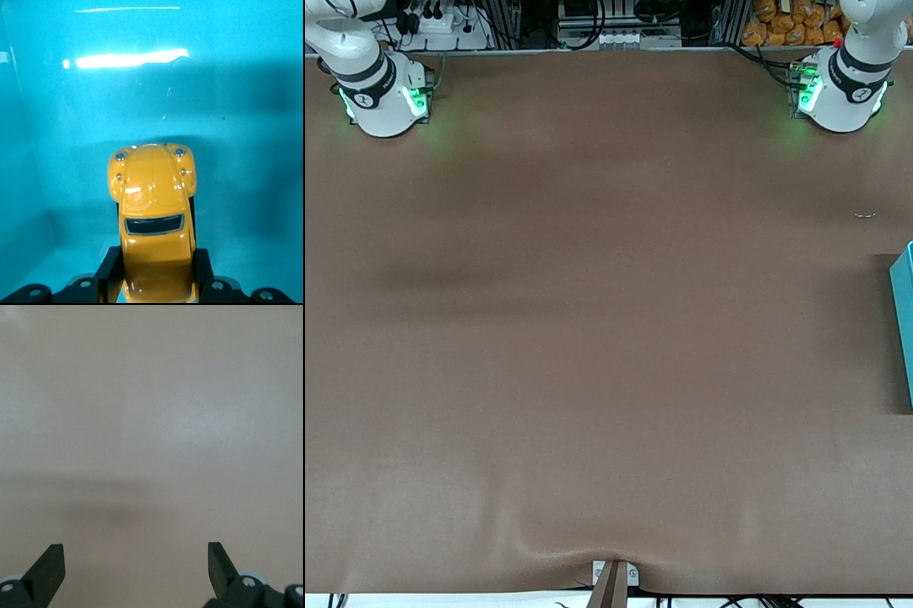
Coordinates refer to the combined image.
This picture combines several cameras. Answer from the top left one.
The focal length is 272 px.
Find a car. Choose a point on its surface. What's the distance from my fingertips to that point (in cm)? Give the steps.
Where the fingertips would meet: pixel (158, 272), depth ≈ 16.4 cm
Car: pixel (154, 231), depth ≈ 13.6 cm
Ahead = object depth - fingertip depth = 13.6 - 16.4 = -2.8 cm
Right of the fingertips ≈ 0.0 cm
Down from the fingertips ≈ -3.2 cm
Total distance = √(ahead² + right² + down²) = √((-2.8)² + 0.0² + (-3.2)²) = 4.3 cm
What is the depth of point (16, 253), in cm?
18.1
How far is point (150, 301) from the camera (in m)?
0.141
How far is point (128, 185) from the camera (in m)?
0.139
